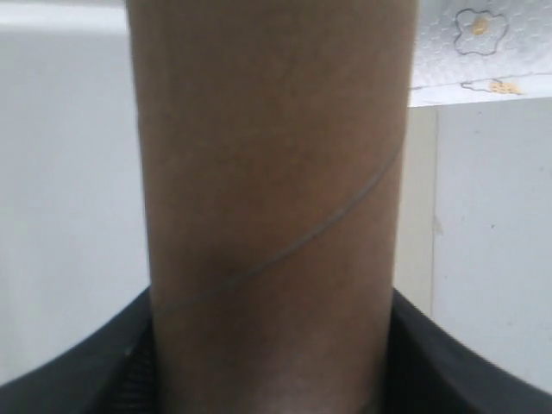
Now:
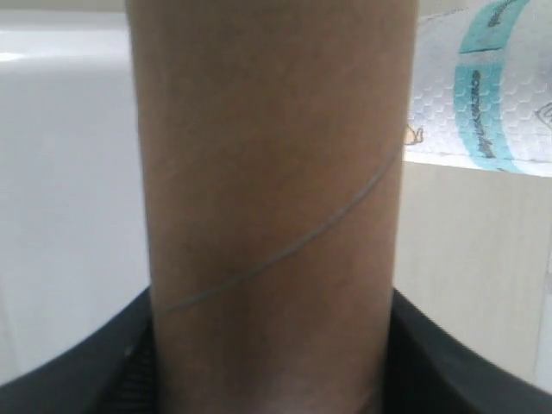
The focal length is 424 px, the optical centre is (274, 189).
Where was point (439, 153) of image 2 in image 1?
hidden
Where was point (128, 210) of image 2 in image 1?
[76, 135]
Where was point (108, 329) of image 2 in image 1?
on the gripper
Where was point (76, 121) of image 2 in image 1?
[36, 67]
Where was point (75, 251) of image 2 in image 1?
[38, 161]
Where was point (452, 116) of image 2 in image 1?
hidden
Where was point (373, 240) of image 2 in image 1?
moved
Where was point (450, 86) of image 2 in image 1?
hidden
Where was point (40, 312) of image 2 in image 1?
[13, 204]
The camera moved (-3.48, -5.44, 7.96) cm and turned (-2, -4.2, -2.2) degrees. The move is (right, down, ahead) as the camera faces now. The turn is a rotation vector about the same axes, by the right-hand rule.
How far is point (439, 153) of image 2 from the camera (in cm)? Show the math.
Same point in image 1: hidden, so can't triangulate
Depth ≈ 21.9 cm
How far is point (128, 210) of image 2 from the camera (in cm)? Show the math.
Same point in image 1: (76, 135)
Lens distortion: small
Without the rotation = (76, 135) rotated by (2, 4.2, 2.2) degrees = (114, 115)
Shift in y = 115 − 210 = -95 px
Pixels from centre = 115 − 189 = -74 px
Depth = (focal length × move down − pixels from centre × move ahead) / shift = (424 × (-5.44) − (-74) × 7.96) / (-95) = (-2306.56 − (-589.04)) / (-95) = -1717.52 / (-95) = 18.1 cm
